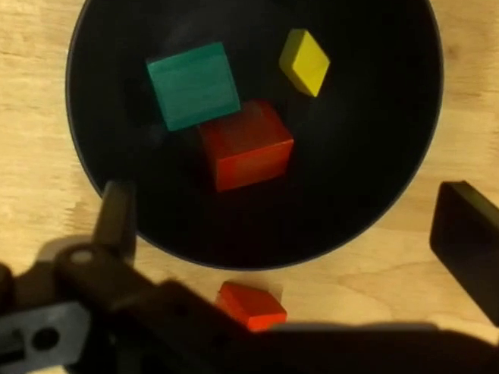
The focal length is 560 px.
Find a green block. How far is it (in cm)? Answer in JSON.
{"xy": [193, 81], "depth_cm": 27.6}
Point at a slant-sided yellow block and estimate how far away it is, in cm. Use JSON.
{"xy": [304, 62], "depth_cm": 28.6}
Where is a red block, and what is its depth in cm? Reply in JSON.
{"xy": [246, 138], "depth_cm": 29.0}
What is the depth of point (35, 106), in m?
0.311
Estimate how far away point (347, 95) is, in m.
0.300
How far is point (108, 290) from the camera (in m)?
0.102
